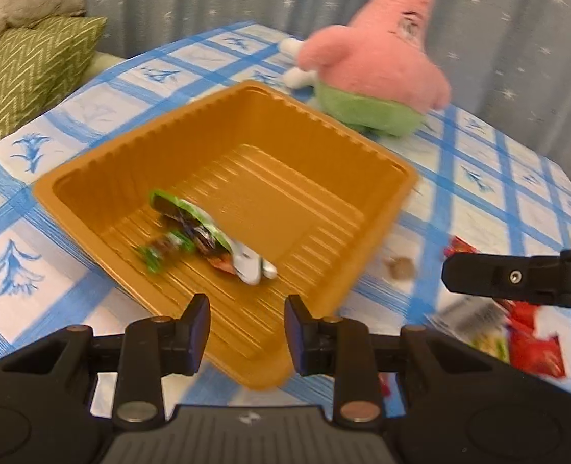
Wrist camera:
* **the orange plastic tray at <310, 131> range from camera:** 38 cm
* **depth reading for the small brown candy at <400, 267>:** 34 cm
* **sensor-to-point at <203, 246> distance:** 29 cm
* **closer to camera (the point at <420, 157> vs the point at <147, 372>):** the point at <147, 372>
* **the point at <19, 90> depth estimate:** 65 cm
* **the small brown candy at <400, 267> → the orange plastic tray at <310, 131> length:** 16 cm
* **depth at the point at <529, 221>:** 47 cm
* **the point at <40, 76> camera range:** 67 cm
